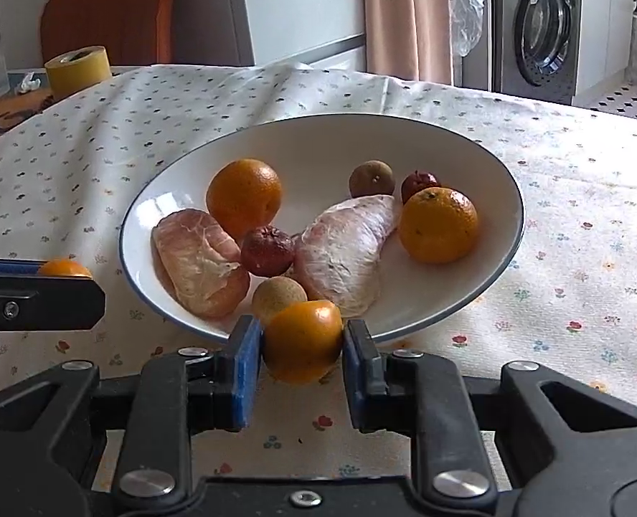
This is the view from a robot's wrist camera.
Query: In this picture, how far from the camera is the small orange at (304, 340), in cm?
Result: 12.7
Query: Depth estimate for the white bowl at (496, 229), please. [cm]
Result: 25.0
Query: Please tell me the depth of pixel (617, 450) as seen from the camera. [cm]
Result: 6.1
Query: does the camera sit more than 40 centimeters from pixel (140, 19)
Result: Yes
